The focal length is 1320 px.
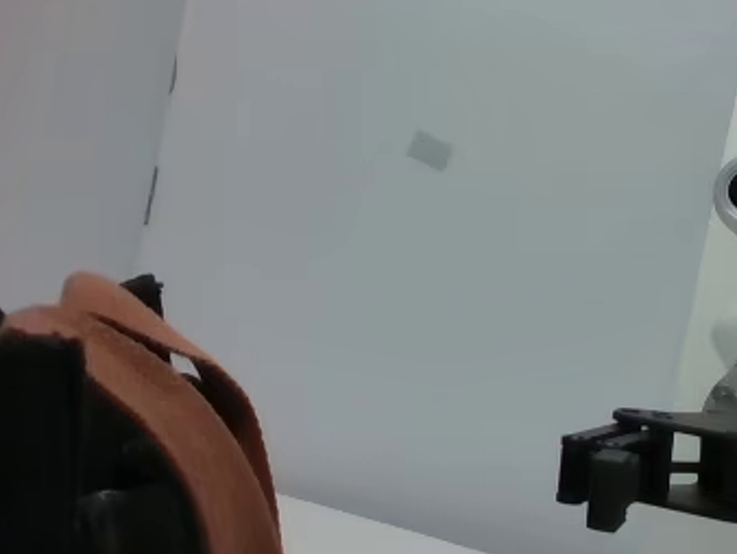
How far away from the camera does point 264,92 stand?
3.256 feet

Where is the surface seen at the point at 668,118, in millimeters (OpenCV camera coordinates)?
(211, -112, 927)

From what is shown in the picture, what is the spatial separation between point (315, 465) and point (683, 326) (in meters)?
0.288

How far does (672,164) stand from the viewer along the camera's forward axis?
3.041ft

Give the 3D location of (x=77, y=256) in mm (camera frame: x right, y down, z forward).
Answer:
(-204, -15, 945)

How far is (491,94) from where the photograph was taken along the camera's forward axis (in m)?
0.953

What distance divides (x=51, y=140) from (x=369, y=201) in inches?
9.10

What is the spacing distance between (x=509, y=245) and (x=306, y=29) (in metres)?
0.220

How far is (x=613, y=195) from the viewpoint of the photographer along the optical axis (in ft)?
3.070

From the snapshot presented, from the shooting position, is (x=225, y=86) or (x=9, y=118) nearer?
(x=9, y=118)

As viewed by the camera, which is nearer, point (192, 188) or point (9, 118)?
point (9, 118)

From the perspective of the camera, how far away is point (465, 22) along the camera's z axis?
37.62 inches

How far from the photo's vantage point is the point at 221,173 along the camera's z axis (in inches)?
39.44

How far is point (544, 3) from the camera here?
0.942 m

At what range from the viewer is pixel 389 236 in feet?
3.193

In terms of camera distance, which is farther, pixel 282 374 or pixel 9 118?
pixel 282 374

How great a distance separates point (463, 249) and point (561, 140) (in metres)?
0.106

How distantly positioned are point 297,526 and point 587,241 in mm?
284

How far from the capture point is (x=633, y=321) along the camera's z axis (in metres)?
0.936

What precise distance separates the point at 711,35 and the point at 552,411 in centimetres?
28.8

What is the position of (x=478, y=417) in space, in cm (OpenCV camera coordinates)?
(8.0, 10.2, 96.0)
